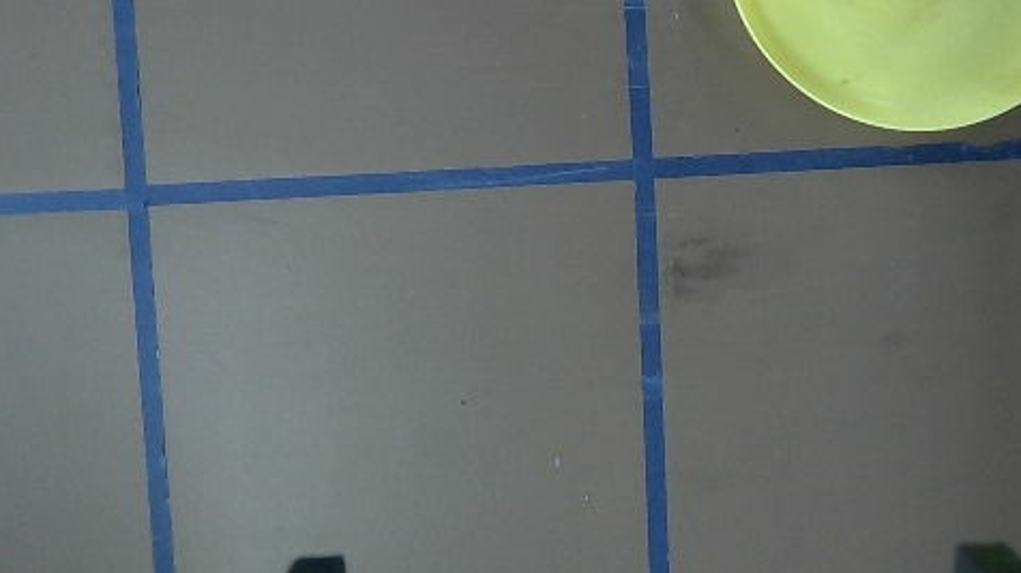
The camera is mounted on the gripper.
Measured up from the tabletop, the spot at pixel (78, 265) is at 0.0 cm.
